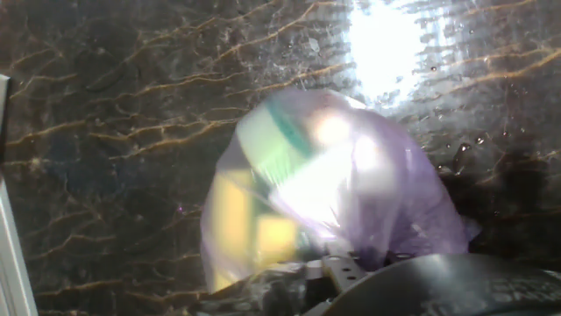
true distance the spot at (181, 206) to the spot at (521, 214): 26.7 centimeters
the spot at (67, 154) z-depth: 36.0 centimeters
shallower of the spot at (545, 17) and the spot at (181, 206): The spot at (545, 17)
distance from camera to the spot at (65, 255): 37.4 centimeters
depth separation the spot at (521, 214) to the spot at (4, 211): 9.0 centimeters
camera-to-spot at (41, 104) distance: 35.9 centimeters
